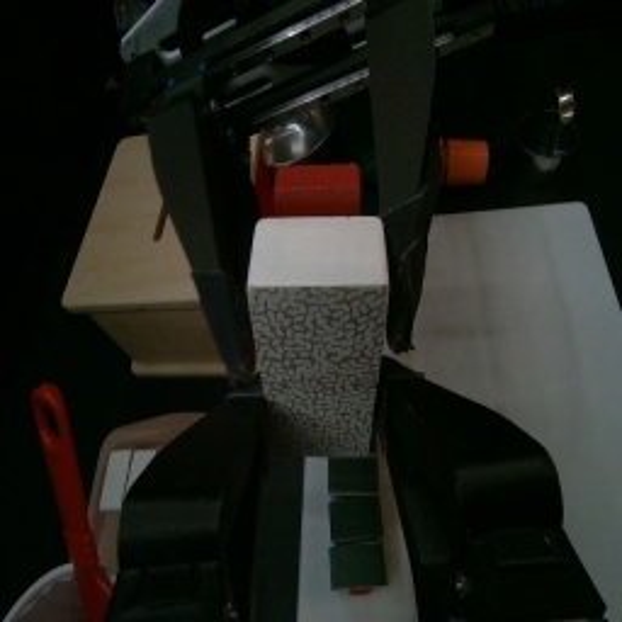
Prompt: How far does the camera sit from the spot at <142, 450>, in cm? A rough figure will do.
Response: Approximately 32 cm.

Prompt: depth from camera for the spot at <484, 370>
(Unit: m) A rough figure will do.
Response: 0.33 m.

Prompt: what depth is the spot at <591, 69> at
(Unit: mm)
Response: 455 mm.

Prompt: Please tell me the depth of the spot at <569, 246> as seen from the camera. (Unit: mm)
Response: The depth is 367 mm.

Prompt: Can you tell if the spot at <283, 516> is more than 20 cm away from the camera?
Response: Yes.

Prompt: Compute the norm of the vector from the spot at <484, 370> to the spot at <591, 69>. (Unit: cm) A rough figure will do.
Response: The distance is about 34 cm.

